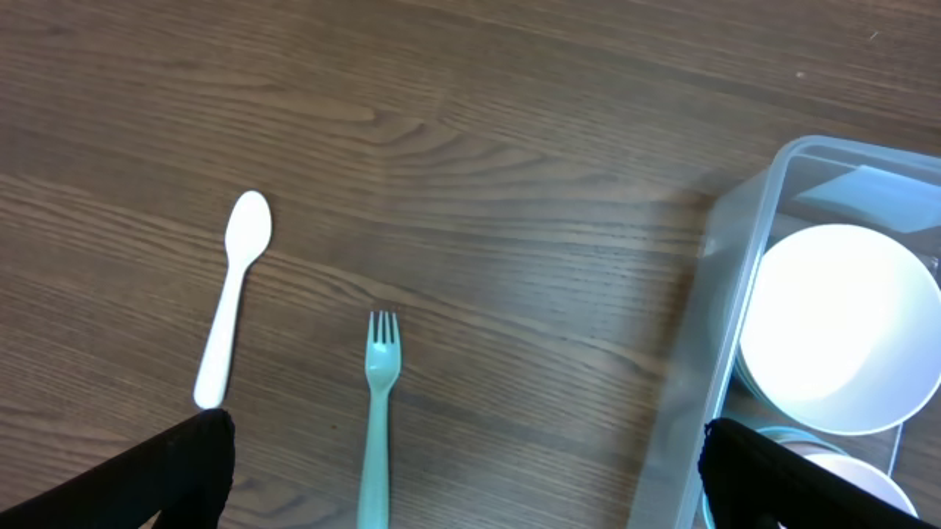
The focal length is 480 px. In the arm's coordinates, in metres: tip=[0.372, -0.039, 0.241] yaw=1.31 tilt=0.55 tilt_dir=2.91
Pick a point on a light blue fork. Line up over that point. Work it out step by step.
Light blue fork: pixel (384, 346)
Where the gripper would land: (476, 347)
Offset right in the image ≈ -0.065 m
Offset up in the image ≈ 0.001 m
Image right, in the arm's axes = (cos(yaw), sin(yaw)) = (cos(1.31), sin(1.31)) = (0.258, 0.966)
Image up, in the arm's axes = (-sin(yaw), cos(yaw)) = (-0.966, 0.258)
Move = offset right · image right + offset up · image up = -0.065 · (0.258, 0.966) + 0.001 · (-0.966, 0.258) = (-0.018, -0.063) m
Goal = tip + move = (0.372, -0.039) + (-0.018, -0.063) = (0.354, -0.102) m
Distance to move = √((-0.018)² + (-0.063)²) = 0.066 m
Already lined up (within 0.02 m)? 0.066 ≥ 0.02, so no
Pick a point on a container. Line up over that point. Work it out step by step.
Container: pixel (834, 181)
Where the gripper would land: (476, 347)
Offset right in the image ≈ 0.209 m
Offset up in the image ≈ 0.103 m
Image right, in the arm's axes = (cos(yaw), sin(yaw)) = (cos(1.31), sin(1.31)) = (0.258, 0.966)
Image up, in the arm's axes = (-sin(yaw), cos(yaw)) = (-0.966, 0.258)
Move = offset right · image right + offset up · image up = 0.209 · (0.258, 0.966) + 0.103 · (-0.966, 0.258) = (-0.046, 0.228) m
Goal = tip + move = (0.372, -0.039) + (-0.046, 0.228) = (0.326, 0.189) m
Distance to move = √((-0.046)² + 0.228²) = 0.233 m
Already lined up (within 0.02 m)? 0.233 ≥ 0.02, so no
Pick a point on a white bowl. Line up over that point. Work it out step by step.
White bowl: pixel (841, 331)
Where the gripper would land: (476, 347)
Offset right in the image ≈ 0.238 m
Offset up in the image ≈ 0.015 m
Image right, in the arm's axes = (cos(yaw), sin(yaw)) = (cos(1.31), sin(1.31)) = (0.258, 0.966)
Image up, in the arm's axes = (-sin(yaw), cos(yaw)) = (-0.966, 0.258)
Move = offset right · image right + offset up · image up = 0.238 · (0.258, 0.966) + 0.015 · (-0.966, 0.258) = (0.047, 0.234) m
Goal = tip + move = (0.372, -0.039) + (0.047, 0.234) = (0.419, 0.195) m
Distance to move = √(0.047² + 0.234²) = 0.239 m
Already lined up (within 0.02 m)? 0.239 ≥ 0.02, so no
